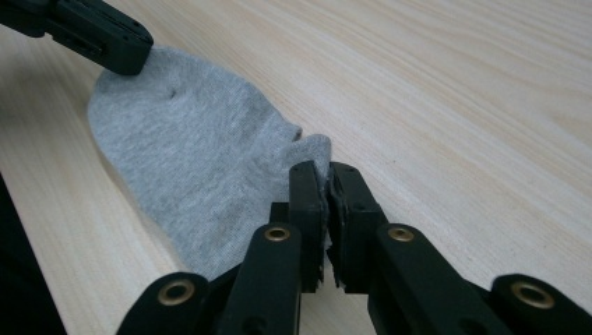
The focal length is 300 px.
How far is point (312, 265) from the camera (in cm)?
7.7
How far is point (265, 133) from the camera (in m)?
0.151
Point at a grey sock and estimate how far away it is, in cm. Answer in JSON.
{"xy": [203, 148], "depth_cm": 15.5}
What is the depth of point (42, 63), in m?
0.216
